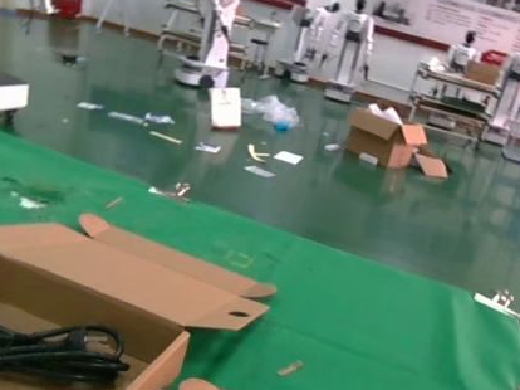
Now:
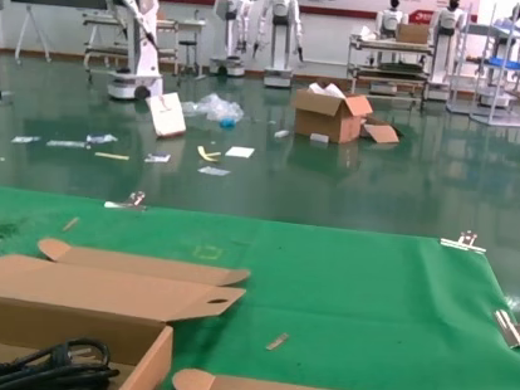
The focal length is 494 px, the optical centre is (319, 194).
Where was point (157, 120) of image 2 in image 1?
[215, 111]
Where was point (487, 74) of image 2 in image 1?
out of view
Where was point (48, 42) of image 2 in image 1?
[129, 17]
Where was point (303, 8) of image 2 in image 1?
[377, 28]
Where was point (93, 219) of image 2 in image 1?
[136, 202]
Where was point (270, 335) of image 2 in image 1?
[284, 359]
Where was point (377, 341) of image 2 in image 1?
out of view
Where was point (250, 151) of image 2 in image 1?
[298, 158]
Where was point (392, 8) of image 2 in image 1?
[466, 43]
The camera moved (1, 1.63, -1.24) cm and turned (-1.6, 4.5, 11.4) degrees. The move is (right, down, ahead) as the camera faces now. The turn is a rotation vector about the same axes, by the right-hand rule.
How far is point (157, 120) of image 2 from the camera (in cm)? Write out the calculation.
Same point in image 1: (215, 111)
Lens distortion: small
With the camera's turn undone = (215, 111) rotated by (1.6, -4.5, -11.4) degrees = (157, 122)
Shift in y = 122 - 120 = 2 px, too small to triangulate
Depth: about 402.6 cm
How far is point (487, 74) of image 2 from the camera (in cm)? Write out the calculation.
Same point in image 1: out of view, so can't triangulate
Depth: about 597.3 cm
